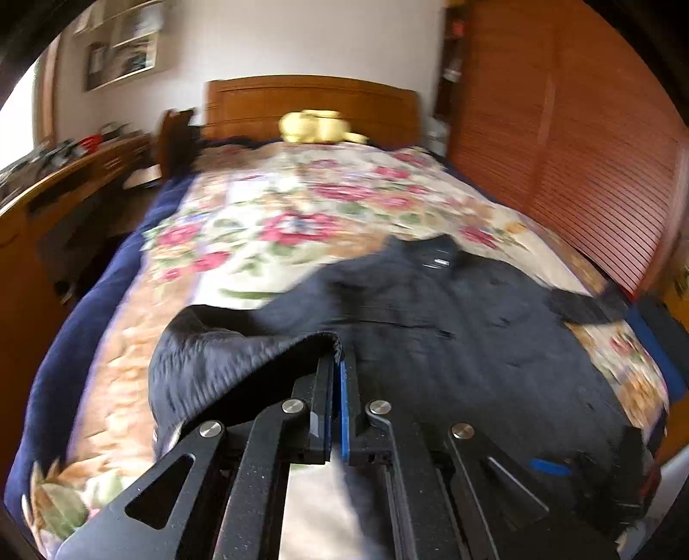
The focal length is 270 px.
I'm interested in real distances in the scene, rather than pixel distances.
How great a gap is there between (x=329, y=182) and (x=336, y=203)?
241 millimetres

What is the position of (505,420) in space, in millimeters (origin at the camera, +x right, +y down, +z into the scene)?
(211, 164, 257)

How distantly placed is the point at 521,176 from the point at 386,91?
110.6cm

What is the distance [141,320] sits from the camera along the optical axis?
1.146 feet

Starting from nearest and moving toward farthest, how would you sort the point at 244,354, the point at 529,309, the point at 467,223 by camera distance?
1. the point at 244,354
2. the point at 529,309
3. the point at 467,223

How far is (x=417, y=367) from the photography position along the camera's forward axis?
0.329m

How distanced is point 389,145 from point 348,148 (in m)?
0.487

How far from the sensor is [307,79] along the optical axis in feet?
4.298

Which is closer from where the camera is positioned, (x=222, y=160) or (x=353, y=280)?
(x=353, y=280)

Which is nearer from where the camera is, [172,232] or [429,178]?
[172,232]

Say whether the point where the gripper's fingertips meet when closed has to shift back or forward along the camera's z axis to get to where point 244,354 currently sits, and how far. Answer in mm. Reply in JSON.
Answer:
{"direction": "back", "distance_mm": 24}

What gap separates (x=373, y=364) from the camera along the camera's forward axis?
0.317 m

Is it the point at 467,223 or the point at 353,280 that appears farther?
the point at 467,223

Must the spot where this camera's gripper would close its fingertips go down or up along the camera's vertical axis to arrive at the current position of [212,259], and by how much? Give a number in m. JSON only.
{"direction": "up", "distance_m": 0.096}

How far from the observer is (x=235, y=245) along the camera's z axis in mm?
556

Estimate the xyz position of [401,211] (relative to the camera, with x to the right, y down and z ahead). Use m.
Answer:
(0.192, -0.240, 0.780)

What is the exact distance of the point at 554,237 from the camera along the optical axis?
679 millimetres

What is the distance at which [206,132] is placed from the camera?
130.3 centimetres

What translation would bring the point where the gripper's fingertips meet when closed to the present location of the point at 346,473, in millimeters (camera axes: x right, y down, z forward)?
(8, 147, 88)

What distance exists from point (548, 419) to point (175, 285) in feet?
2.118

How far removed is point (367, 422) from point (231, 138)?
1672 millimetres

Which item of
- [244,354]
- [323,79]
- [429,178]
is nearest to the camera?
[244,354]

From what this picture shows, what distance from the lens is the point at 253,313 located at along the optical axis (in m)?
0.366

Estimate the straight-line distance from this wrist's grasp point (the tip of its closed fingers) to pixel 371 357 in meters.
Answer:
0.204

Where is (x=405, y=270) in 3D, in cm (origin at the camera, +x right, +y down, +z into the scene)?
(12.8, -3.6, 49.5)

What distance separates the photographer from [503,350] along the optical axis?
1.198ft

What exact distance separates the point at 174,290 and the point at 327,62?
1.767 metres
